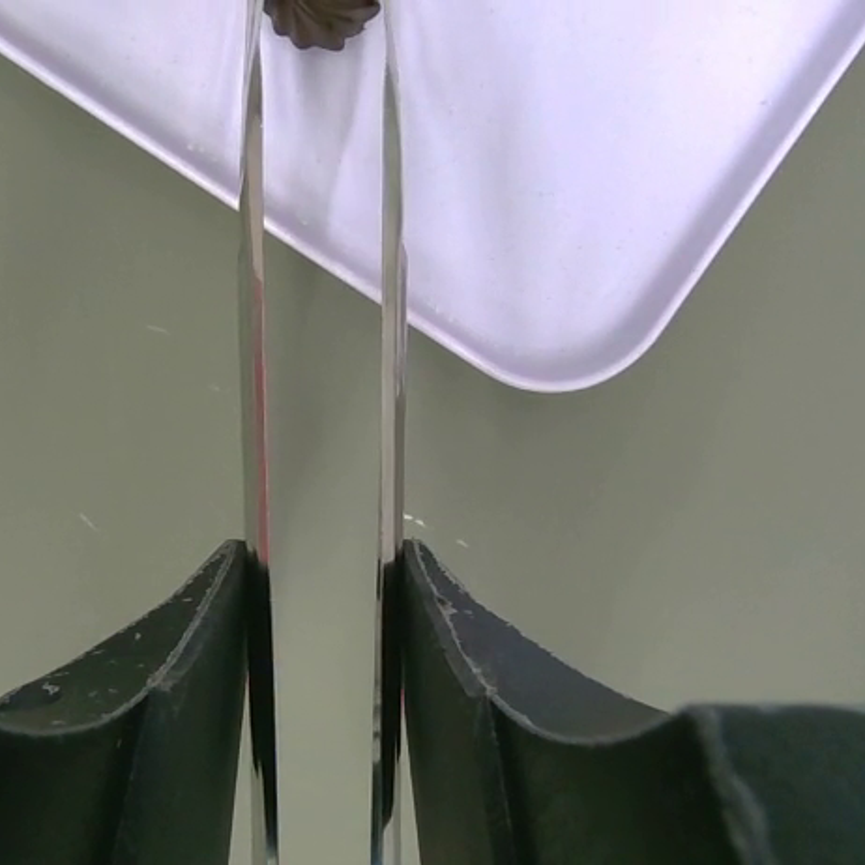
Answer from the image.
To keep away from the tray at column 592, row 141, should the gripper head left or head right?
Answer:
left
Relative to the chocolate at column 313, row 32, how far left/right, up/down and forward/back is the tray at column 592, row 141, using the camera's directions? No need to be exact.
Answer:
right by 8 centimetres; down by 2 centimetres; forward by 2 centimetres
